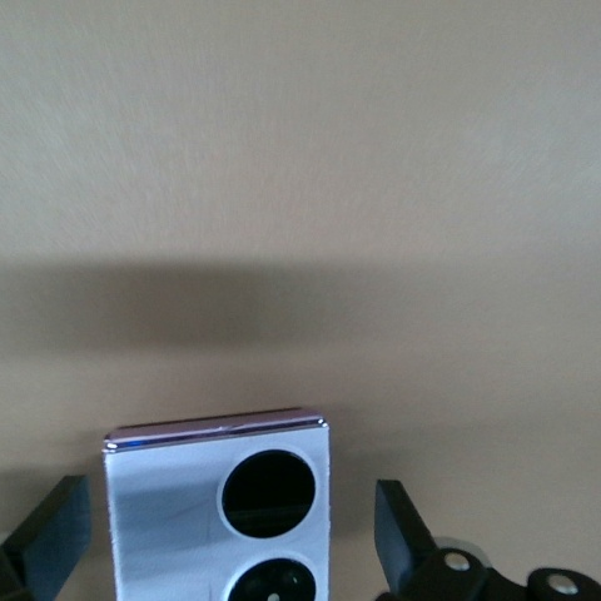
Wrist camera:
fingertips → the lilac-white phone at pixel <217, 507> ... 1.0 centimetres
